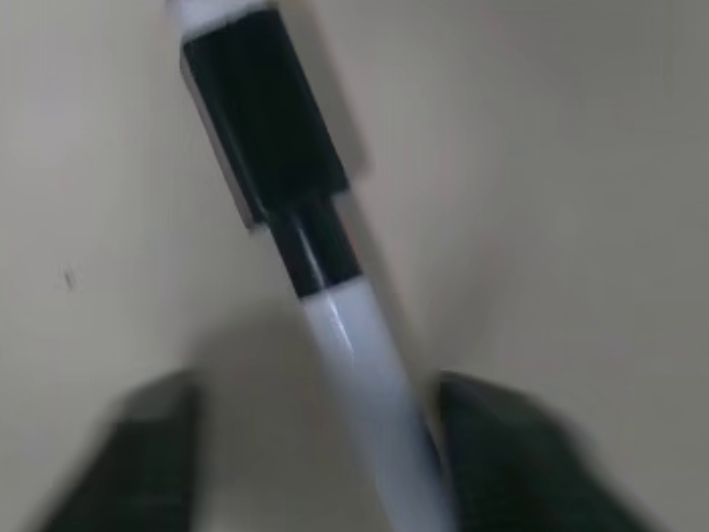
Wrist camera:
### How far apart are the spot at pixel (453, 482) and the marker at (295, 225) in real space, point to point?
~0.04m

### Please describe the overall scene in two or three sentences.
A marker with a white barrel and a black section near its upper end lies diagonally on a plain, pale surface. Two dark, blurred gripper fingers are visible at the bottom edge, one on either side of the marker. Soft shadows fall across the surface.

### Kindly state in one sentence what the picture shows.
The picture shows a close view of a black and white marker on a pale surface, with two dark gripper fingers at the lower edge.

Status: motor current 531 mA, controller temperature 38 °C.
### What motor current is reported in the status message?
531 mA

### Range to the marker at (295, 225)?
The camera is 0.10m from the marker at (295, 225).

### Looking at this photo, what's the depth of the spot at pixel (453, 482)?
0.10m or so.

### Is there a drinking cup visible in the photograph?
No, there is no drinking cup visible.

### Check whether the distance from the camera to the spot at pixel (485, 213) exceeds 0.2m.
No.

